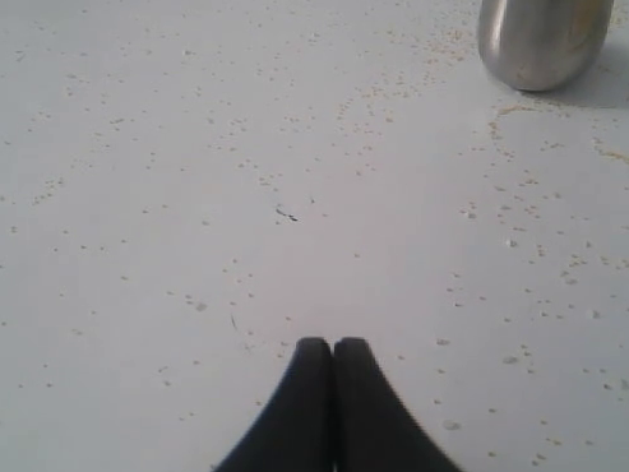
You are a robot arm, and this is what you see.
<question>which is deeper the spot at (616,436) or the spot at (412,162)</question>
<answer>The spot at (412,162)</answer>
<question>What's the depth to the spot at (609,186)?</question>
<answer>About 13 inches</answer>
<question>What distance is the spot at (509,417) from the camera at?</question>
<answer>About 10 inches</answer>
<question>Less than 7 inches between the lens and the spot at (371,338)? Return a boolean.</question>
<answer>False</answer>
